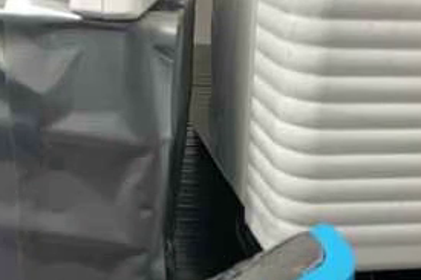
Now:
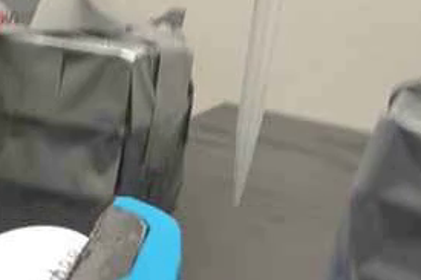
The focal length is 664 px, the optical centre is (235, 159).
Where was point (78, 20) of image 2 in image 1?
out of view
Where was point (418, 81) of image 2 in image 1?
out of view
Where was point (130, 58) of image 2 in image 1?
out of view
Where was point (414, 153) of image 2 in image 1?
out of view
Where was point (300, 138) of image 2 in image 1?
hidden
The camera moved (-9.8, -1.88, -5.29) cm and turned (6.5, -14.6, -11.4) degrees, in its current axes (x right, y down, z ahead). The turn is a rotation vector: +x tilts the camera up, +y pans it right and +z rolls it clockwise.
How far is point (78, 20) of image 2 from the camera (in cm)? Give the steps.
Same point in image 1: out of view, so can't triangulate
Depth ≈ 38.8 cm
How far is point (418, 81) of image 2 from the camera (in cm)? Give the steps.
Same point in image 1: out of view, so can't triangulate
Depth ≈ 32.0 cm
